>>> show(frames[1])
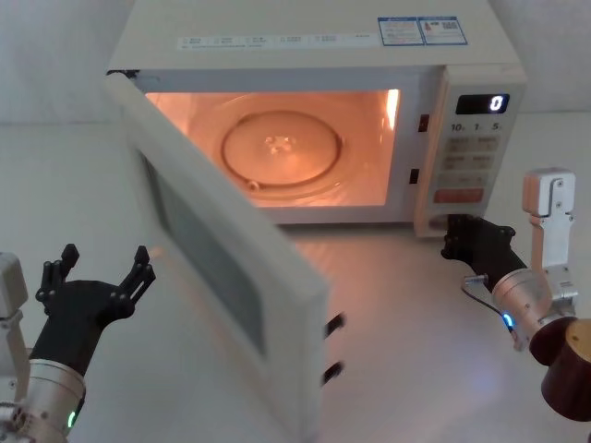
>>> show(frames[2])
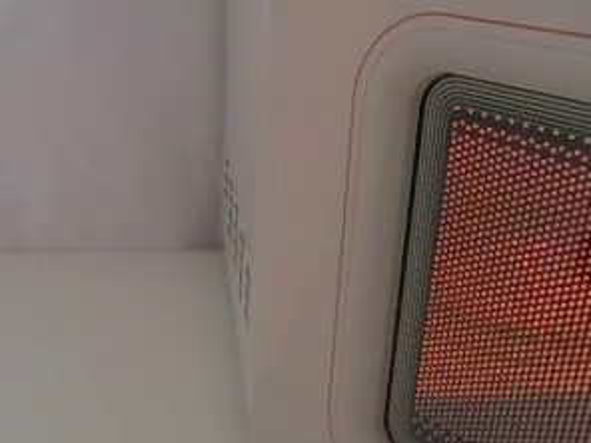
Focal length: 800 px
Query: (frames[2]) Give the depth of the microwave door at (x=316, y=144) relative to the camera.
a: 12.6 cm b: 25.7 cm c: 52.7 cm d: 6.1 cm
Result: b
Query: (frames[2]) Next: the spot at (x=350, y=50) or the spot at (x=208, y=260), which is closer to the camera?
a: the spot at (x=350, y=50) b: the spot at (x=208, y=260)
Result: a
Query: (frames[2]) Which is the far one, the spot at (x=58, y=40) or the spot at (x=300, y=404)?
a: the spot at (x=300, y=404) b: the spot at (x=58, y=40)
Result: b
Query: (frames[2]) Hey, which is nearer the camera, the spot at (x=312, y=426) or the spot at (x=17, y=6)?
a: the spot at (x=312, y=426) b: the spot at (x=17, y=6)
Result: a
